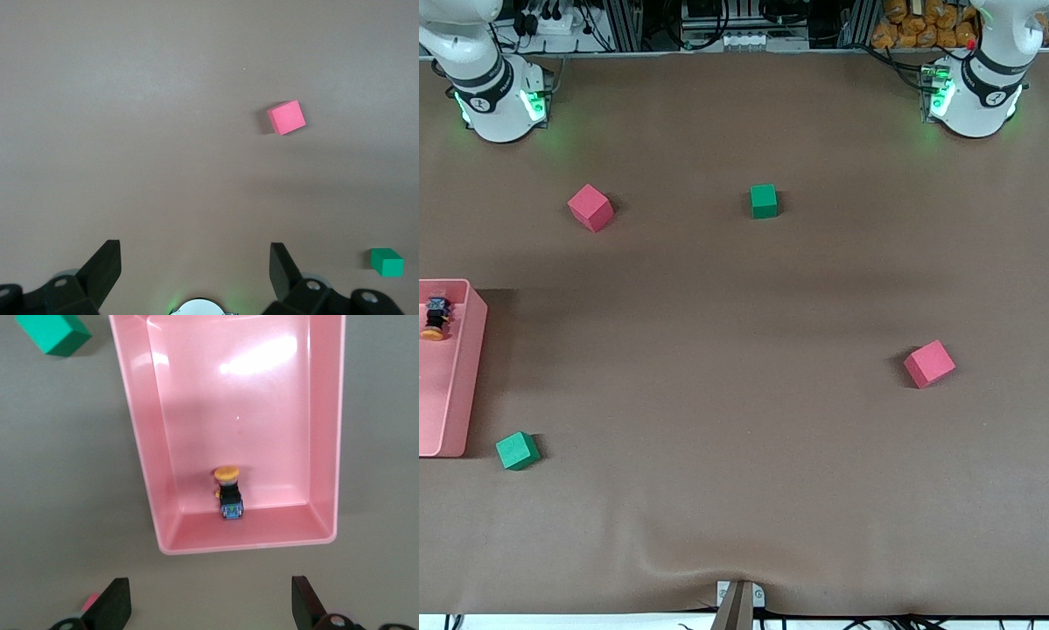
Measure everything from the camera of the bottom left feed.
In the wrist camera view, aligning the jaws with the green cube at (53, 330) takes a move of 199 mm to the left and 220 mm up.
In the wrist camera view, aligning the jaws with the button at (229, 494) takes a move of 13 mm to the right and 9 mm up.
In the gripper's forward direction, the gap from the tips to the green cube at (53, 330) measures 193 mm.
